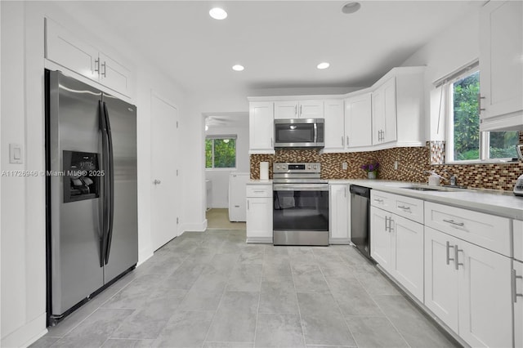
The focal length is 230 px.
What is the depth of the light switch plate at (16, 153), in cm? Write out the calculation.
Edge pixels: (15, 143), (15, 164)
Actual size: about 12.1 cm
Size in the image = 164 - 143 = 21 px
Depth = focal length * actual size / size in the image = 230 * 12.1 / 21 = 132.5 cm
